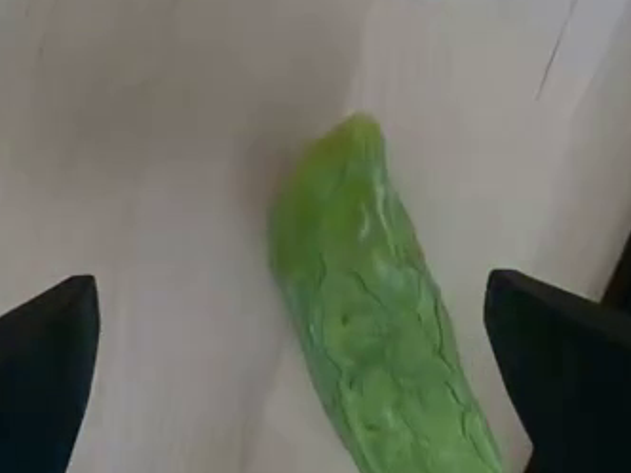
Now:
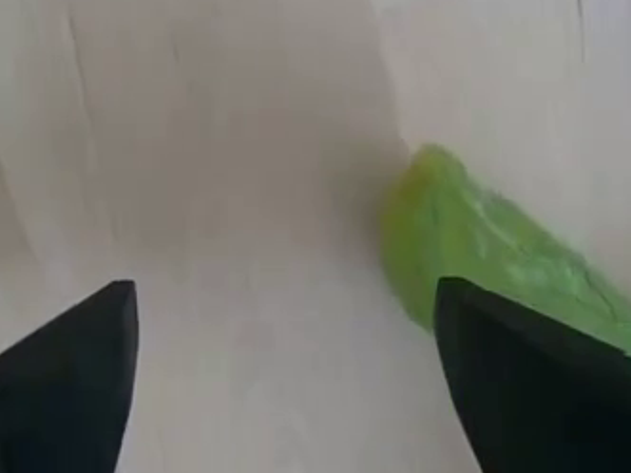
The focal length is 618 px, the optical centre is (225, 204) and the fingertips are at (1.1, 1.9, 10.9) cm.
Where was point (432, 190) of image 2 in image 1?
[349, 152]
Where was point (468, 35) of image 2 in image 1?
[443, 50]
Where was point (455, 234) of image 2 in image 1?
[346, 206]
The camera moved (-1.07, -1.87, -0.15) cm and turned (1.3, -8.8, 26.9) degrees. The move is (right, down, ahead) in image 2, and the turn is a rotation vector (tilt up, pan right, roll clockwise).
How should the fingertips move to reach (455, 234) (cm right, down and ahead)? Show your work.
Match in image 1: (346, 206)
Lens distortion: small
With the camera's turn undone = (346, 206) rotated by (-1.3, 8.8, -26.9) degrees = (435, 140)
Shift in y = 140 − 234 = -94 px
Pixels from centre = 140 − 204 = -64 px
Depth = (focal length × move down − pixels from centre × move ahead) ÷ shift = (618 × (-1.87) − (-64) × (-0.15)) ÷ (-94) = (-1155.66 − 9.6) ÷ (-94) = -1165.26 ÷ (-94) = 12.4 cm
Right of the camera = (x − centre x) × depth ÷ focal length = (455 − 225) × 12.4 ÷ 618 = 4.6 cm
Down from the camera = (y − centre y) × depth ÷ focal length = (234 − 204) × 12.4 ÷ 618 = 0.6 cm
From the fingertips = (right, down, depth) − fingertips = (4.6, 0.6, 12.4) − (1.1, 1.9, 10.9) = (3.5, -1.3, 1.5) cm
Between the fingers? no
